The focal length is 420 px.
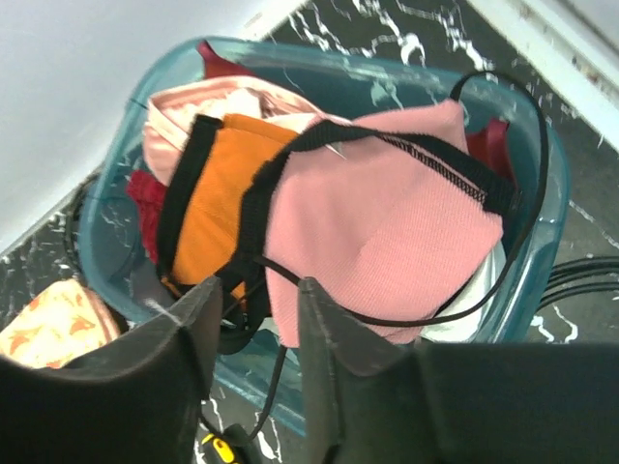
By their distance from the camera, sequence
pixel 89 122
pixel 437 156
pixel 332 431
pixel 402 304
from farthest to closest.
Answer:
pixel 89 122, pixel 402 304, pixel 437 156, pixel 332 431

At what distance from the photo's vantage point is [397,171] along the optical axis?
0.235m

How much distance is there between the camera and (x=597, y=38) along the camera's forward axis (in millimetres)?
327

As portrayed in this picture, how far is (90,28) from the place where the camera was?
38.2 centimetres

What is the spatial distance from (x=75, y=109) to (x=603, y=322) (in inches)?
20.39

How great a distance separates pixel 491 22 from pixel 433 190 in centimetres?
21.8

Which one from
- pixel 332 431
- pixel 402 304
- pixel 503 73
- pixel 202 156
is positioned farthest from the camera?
pixel 503 73

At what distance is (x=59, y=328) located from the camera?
1.449ft

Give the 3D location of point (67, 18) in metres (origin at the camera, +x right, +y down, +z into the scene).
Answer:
(-0.220, -0.194, 0.364)

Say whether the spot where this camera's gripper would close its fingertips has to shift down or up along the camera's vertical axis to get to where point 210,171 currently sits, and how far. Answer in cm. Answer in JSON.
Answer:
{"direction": "up", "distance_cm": 6.0}

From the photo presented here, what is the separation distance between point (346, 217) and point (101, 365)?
19.5cm

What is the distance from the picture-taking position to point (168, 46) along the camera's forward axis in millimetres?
437

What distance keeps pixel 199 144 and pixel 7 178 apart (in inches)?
14.17

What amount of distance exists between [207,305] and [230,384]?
193 mm

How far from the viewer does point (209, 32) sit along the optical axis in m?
0.446

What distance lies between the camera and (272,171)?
0.235 m

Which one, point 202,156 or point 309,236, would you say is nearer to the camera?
point 309,236

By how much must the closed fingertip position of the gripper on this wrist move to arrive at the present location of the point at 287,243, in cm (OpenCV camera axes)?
(0.5, -1.3, 10.2)

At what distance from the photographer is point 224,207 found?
0.924 feet

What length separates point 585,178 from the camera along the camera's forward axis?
0.309 meters

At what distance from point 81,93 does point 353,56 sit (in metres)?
0.303

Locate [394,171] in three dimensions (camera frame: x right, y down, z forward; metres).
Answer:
(0.046, -0.033, 0.235)

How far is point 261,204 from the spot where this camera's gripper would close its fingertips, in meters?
0.101

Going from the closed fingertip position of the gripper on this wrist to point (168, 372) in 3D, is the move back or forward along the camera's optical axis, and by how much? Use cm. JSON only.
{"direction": "back", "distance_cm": 7.5}

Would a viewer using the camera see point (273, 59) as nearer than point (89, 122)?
Yes

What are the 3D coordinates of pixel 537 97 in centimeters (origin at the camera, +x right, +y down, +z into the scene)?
(17.4, -10.3, 33.3)
